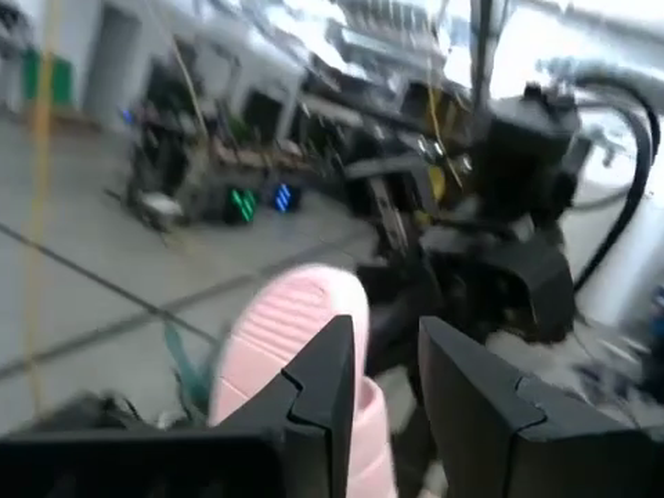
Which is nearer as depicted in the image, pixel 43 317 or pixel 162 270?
pixel 43 317

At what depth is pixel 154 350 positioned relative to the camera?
256.4 centimetres

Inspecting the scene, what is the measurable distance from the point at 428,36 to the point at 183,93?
261.1cm

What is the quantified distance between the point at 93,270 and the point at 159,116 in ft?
6.634

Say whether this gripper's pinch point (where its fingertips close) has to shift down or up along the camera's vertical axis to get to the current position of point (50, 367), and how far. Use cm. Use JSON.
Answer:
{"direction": "down", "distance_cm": 54.0}

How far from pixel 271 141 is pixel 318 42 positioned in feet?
4.184

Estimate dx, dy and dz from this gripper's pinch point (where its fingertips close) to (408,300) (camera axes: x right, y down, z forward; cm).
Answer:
(3.3, 1.1, 15.7)

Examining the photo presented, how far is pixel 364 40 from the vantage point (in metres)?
4.913

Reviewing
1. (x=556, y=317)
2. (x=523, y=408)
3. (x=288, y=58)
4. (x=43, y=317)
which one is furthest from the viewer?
(x=288, y=58)

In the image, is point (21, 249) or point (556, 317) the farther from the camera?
point (21, 249)

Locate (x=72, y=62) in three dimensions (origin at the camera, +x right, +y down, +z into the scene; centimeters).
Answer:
(-321.5, -231.0, 561.0)

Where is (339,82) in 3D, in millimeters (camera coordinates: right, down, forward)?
(93, -1943, 5217)

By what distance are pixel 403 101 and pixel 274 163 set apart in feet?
5.811

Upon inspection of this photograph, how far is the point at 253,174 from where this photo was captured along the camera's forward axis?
5530 mm

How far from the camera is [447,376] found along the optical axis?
84 millimetres

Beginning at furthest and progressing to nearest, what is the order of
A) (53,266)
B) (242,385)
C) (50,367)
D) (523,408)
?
(53,266) > (50,367) > (242,385) > (523,408)

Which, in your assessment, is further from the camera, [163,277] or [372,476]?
[163,277]

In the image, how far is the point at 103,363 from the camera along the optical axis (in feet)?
7.544

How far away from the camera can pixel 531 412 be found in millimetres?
61

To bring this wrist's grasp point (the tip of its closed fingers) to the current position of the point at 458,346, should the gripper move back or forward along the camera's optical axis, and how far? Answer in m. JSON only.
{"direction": "back", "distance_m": 0.023}

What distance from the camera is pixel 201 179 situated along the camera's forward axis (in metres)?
4.902

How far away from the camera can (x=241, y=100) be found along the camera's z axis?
5.397 metres

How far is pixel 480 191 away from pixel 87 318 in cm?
281.1

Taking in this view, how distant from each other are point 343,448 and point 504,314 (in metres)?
0.226

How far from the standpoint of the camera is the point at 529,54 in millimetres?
3999

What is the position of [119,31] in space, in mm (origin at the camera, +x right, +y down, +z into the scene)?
(-2602, -2675, 5537)

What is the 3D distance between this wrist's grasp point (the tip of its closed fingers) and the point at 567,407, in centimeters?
5.1
